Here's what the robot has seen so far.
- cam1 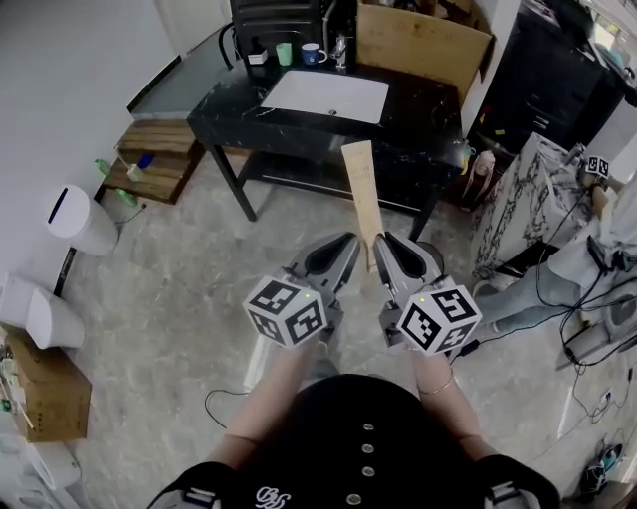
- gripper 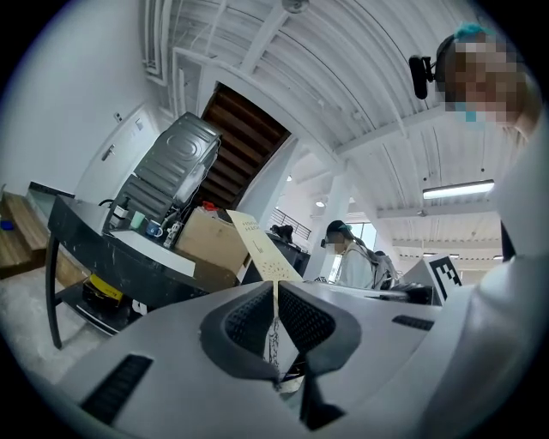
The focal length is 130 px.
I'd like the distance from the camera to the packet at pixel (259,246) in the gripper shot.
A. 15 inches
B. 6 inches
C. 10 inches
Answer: B.
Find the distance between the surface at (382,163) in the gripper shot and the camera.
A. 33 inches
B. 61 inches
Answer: B.
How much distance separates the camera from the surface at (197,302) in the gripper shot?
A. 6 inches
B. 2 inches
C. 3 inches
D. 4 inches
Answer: C.
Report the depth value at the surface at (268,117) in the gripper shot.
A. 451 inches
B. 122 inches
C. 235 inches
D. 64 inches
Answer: D.
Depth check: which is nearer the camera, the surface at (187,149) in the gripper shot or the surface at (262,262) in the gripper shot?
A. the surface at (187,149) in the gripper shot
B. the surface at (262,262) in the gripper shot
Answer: B.
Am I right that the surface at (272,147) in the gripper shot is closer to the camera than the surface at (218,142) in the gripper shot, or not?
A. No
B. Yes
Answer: A.
